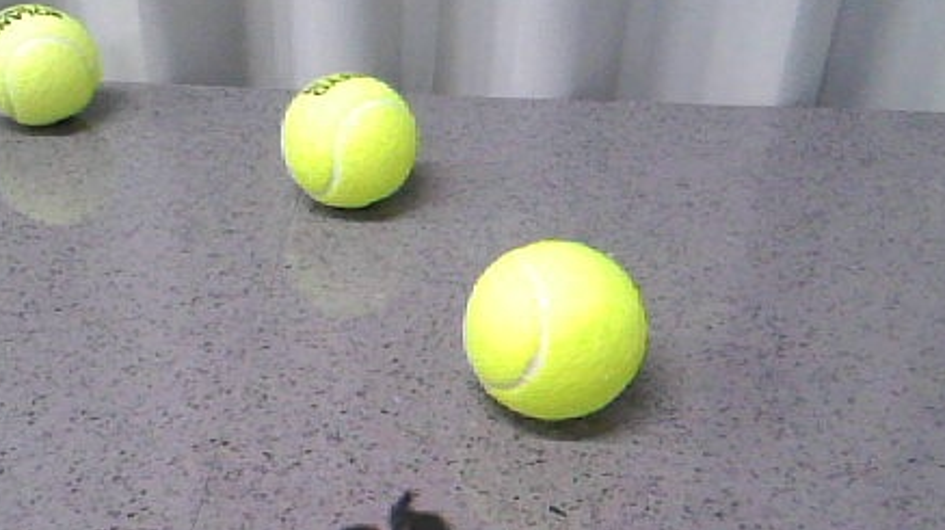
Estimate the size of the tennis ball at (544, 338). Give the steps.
True span ≈ 6.5 cm
Endpoints: (490, 393), (617, 266)
Apparent span = √((617 - 490)² + (393 - 266)²) = 180 px
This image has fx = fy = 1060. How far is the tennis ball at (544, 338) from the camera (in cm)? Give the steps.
Distance = focal length × true span / apparent span = 1060 × 6.5 / 180 = 38.3 cm
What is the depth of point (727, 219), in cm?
53.9
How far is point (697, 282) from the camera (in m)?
0.49
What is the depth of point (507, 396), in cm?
38.6
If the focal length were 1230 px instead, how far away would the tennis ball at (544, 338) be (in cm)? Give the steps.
Distance = focal length × true span / apparent span = 1230 × 6.5 / 180 = 44.4 cm
